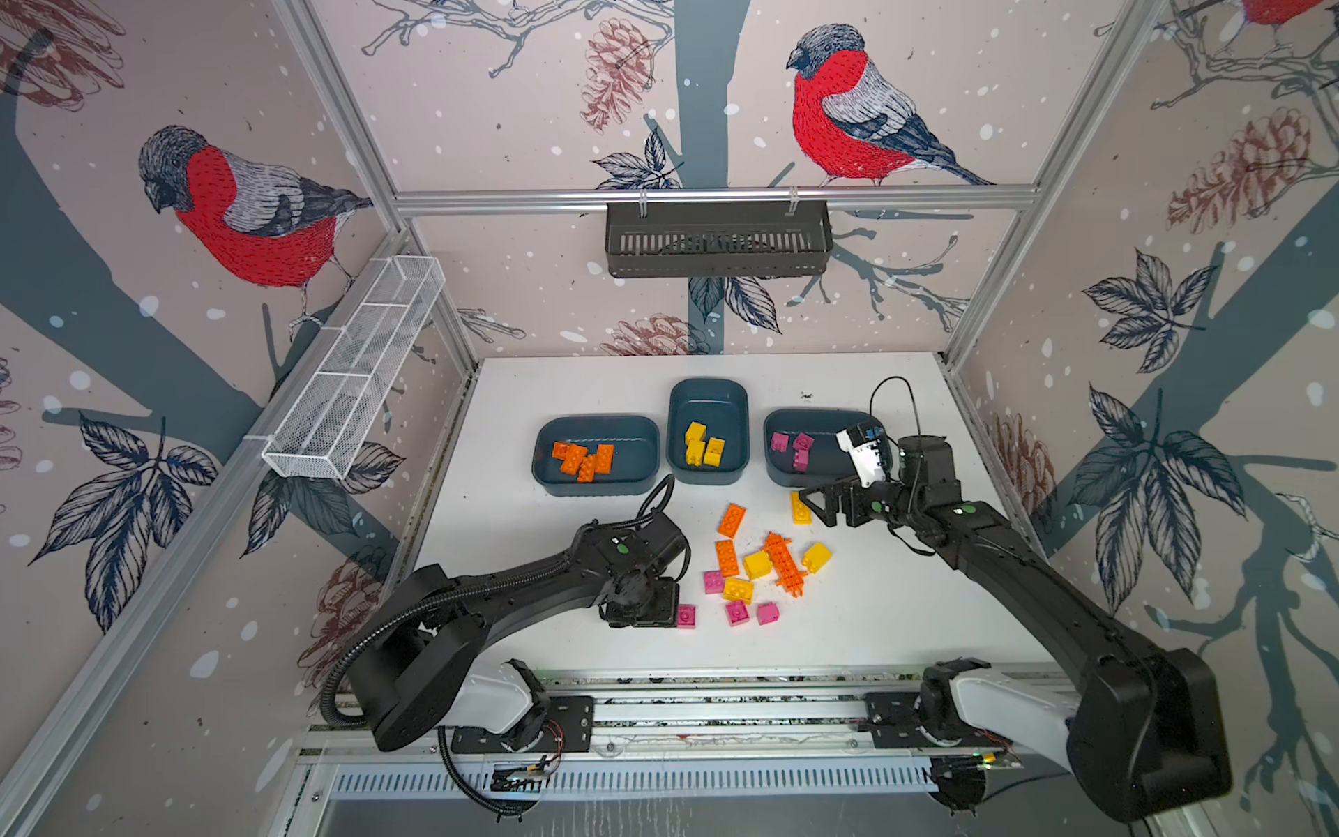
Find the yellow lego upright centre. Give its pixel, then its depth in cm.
(715, 447), 105.4 cm
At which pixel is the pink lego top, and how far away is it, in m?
(803, 442), 1.065 m
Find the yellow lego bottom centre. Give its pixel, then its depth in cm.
(735, 590), 87.2 cm
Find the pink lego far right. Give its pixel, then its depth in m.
(768, 612), 0.840 m
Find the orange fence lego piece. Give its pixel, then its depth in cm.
(790, 576), 88.1 cm
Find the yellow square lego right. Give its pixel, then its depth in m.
(815, 557), 0.897 m
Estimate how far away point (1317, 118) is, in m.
0.531
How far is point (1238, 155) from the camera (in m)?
0.609
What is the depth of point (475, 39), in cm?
79.2
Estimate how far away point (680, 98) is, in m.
0.872
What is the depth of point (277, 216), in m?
0.730
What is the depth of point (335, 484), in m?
0.827
